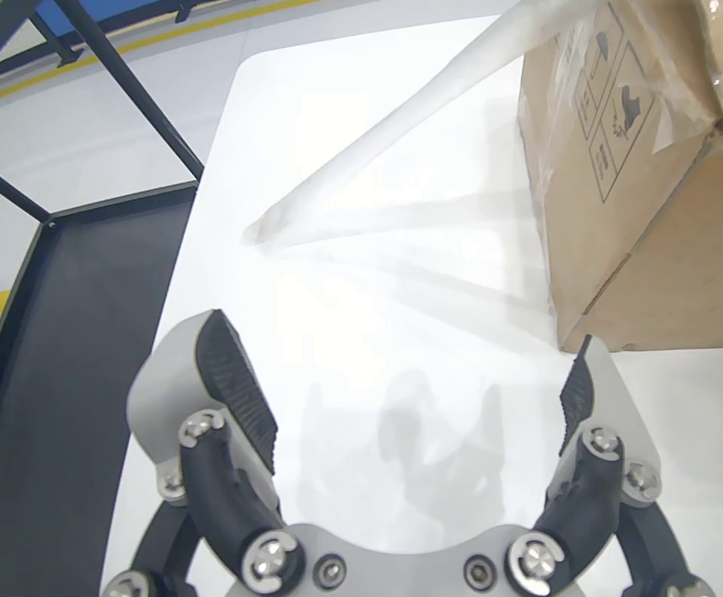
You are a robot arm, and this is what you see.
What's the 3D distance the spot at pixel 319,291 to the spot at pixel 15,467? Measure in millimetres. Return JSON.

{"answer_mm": 553}

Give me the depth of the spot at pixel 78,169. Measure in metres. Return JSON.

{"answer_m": 1.516}

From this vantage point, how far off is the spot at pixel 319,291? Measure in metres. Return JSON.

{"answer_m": 0.280}

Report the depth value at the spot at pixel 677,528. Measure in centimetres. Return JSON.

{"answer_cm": 15.2}

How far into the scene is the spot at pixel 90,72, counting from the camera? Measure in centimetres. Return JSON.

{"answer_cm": 193.5}

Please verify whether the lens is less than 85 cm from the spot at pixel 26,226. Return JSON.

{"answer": false}

